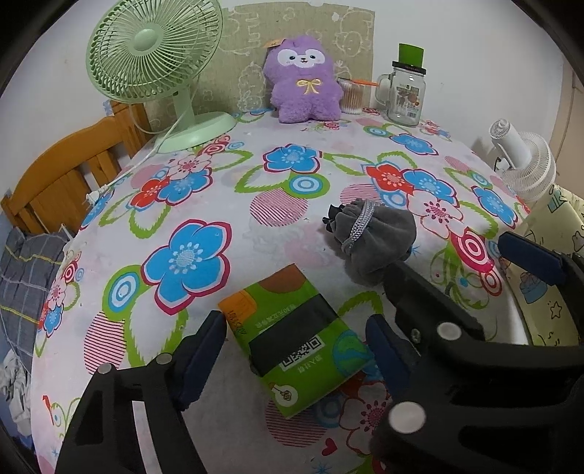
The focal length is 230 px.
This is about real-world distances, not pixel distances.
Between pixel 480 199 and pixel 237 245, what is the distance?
298 millimetres

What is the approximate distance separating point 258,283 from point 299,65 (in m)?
0.402

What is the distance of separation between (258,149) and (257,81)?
27.0cm

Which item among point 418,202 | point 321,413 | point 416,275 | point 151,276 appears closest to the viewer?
point 416,275

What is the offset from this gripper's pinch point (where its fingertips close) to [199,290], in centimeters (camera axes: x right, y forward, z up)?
(-6.8, 2.0, 1.0)

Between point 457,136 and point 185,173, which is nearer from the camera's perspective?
point 185,173

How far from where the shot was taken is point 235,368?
0.116m

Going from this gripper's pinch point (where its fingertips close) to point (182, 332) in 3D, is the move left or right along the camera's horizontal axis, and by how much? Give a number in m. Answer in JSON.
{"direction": "left", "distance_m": 0.074}

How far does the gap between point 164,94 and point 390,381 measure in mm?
407

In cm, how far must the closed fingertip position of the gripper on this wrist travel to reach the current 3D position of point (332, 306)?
2.7

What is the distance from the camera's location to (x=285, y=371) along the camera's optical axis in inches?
3.66

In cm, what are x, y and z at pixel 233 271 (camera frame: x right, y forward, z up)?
(-4.4, 16.0, -1.2)

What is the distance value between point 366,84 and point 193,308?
466 mm

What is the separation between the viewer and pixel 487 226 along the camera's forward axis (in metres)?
0.182

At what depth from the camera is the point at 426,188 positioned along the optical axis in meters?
0.222

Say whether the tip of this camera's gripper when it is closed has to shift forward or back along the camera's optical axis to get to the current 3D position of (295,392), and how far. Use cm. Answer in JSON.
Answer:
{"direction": "back", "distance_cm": 4.4}

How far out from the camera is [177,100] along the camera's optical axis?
0.973 feet

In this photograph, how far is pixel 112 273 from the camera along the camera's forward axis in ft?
0.529

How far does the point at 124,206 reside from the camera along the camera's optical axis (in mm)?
228

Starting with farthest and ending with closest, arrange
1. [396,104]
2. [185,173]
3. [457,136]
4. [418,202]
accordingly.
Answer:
[457,136] → [396,104] → [185,173] → [418,202]

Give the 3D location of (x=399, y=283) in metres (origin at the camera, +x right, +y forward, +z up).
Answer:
(0.042, 0.083, -0.011)

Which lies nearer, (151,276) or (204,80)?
(151,276)

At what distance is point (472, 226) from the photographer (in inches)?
7.16

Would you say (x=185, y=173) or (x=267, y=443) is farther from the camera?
(x=185, y=173)

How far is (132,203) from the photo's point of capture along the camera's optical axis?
22.9 cm

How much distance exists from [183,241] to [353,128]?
0.327 metres

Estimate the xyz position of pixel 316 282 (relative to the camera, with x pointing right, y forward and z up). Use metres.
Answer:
(0.015, 0.152, -0.019)
